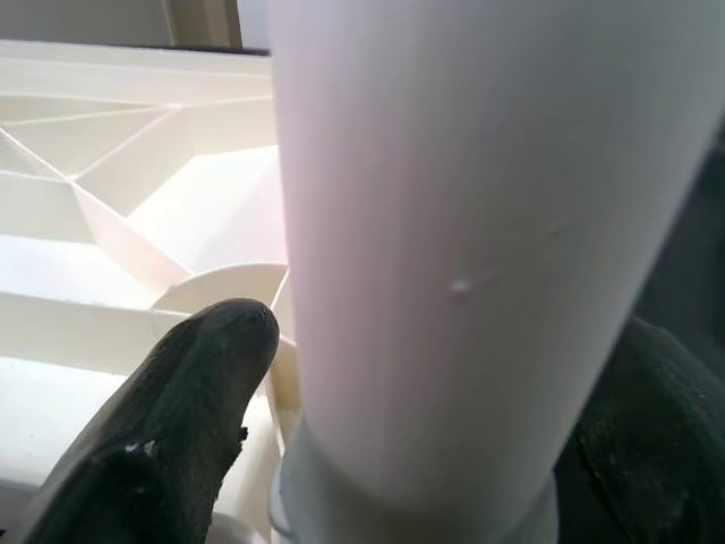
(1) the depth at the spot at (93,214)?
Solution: about 20.8 centimetres
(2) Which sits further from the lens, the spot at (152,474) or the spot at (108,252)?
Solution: the spot at (108,252)
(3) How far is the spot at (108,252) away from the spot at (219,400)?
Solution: about 16.2 centimetres
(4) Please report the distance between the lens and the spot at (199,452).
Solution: about 6.4 centimetres
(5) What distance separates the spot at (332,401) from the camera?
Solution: about 6.8 centimetres
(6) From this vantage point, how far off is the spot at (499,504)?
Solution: about 6.7 centimetres
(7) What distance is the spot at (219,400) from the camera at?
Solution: about 6.9 centimetres
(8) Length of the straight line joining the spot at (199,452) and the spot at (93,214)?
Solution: about 18.2 centimetres
